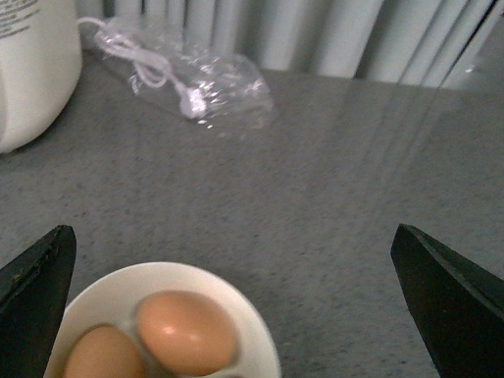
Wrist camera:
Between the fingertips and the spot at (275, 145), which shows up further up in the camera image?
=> In the camera image, the spot at (275, 145) appears further up.
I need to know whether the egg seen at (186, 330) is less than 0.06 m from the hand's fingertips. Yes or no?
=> no
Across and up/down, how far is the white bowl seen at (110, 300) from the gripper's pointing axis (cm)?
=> To center the white bowl seen at (110, 300) on the tool axis, the gripper moves 5.6 cm left and 11.5 cm down.
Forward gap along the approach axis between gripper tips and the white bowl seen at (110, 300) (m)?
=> Along where the gripper points, the separation between its tips and the white bowl seen at (110, 300) is 0.072 m.
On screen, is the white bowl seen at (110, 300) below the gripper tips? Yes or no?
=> Yes.
